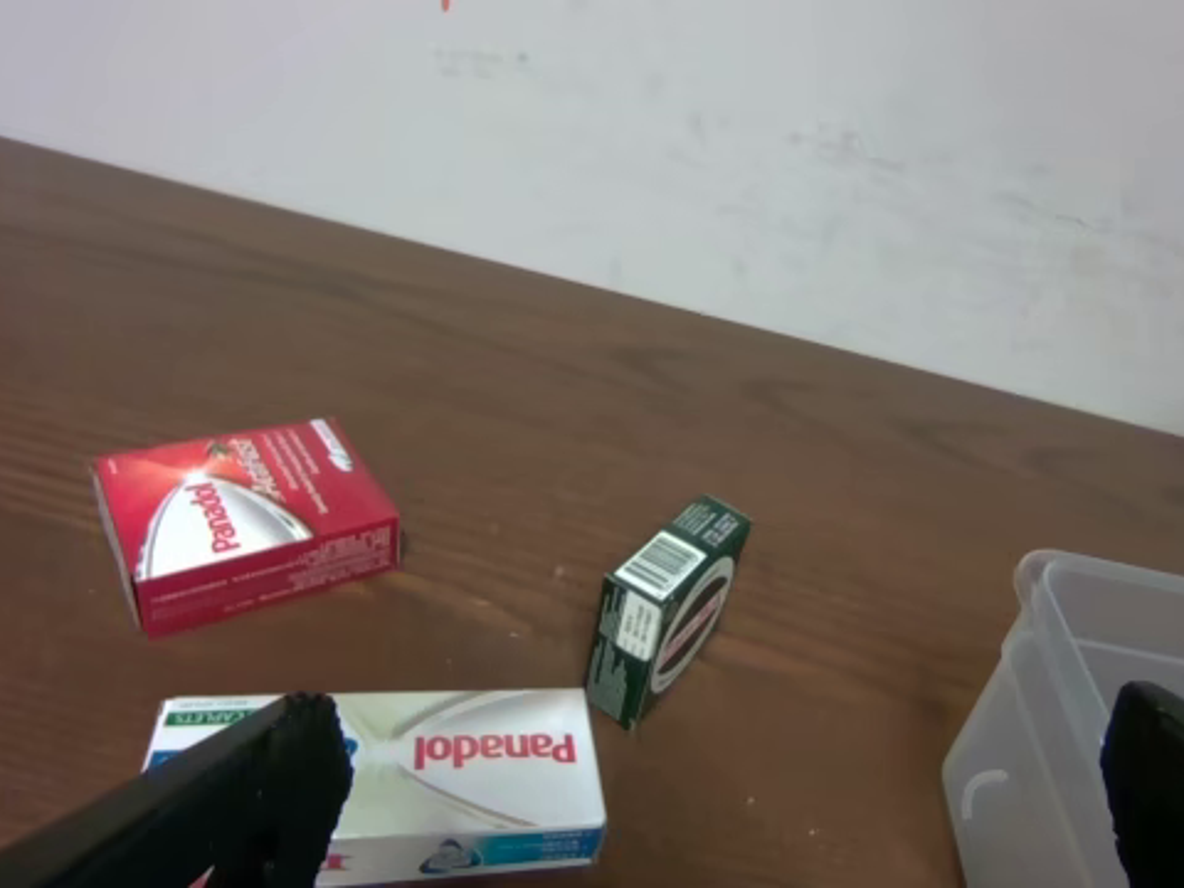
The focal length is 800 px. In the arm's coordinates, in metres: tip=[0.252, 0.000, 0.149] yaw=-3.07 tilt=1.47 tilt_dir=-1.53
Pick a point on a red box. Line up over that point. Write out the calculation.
Red box: pixel (247, 514)
Where the gripper would land: below the image
Gap right in the image ≈ -0.135 m
Gap up in the image ≈ 0.169 m
Image right, in the arm's axes = (cos(yaw), sin(yaw)) = (cos(-3.07), sin(-3.07)) = (-0.997, -0.072)
Image up, in the arm's axes = (-sin(yaw), cos(yaw)) = (0.072, -0.997)
Move = gap right * image right + gap up * image up = -0.135 * (-0.997, -0.072) + 0.169 * (0.072, -0.997) = (0.147, -0.159) m
Goal = tip + move = (0.252, 0.000) + (0.147, -0.159) = (0.399, -0.159) m
Length of the move = sqrt(0.147^2 + (-0.159)^2) = 0.217 m
Already lined up (within 0.02 m)? 0.217 >= 0.02, so no
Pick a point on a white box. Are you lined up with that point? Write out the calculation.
White box: pixel (479, 785)
Where the gripper would land: below the image
Gap right in the image ≈ -0.029 m
Gap up in the image ≈ 0.079 m
Image right, in the arm's axes = (cos(yaw), sin(yaw)) = (cos(-3.07), sin(-3.07)) = (-0.997, -0.072)
Image up, in the arm's axes = (-sin(yaw), cos(yaw)) = (0.072, -0.997)
Move = gap right * image right + gap up * image up = -0.029 * (-0.997, -0.072) + 0.079 * (0.072, -0.997) = (0.035, -0.077) m
Goal = tip + move = (0.252, 0.000) + (0.035, -0.077) = (0.287, -0.077) m
Length of the move = sqrt(0.035^2 + (-0.077)^2) = 0.085 m
Lined up (within 0.02 m)? 0.085 >= 0.02, so no
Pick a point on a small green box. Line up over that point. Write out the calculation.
Small green box: pixel (664, 590)
Where the gripper would land: below the image
Gap right in the image ≈ 0.014 m
Gap up in the image ≈ 0.133 m
Image right, in the arm's axes = (cos(yaw), sin(yaw)) = (cos(-3.07), sin(-3.07)) = (-0.997, -0.072)
Image up, in the arm's axes = (-sin(yaw), cos(yaw)) = (0.072, -0.997)
Move = gap right * image right + gap up * image up = 0.014 * (-0.997, -0.072) + 0.133 * (0.072, -0.997) = (-0.004, -0.134) m
Goal = tip + move = (0.252, 0.000) + (-0.004, -0.134) = (0.248, -0.134) m
Length of the move = sqrt((-0.004)^2 + (-0.134)^2) = 0.134 m
Already lined up (within 0.02 m)? 0.134 >= 0.02, so no
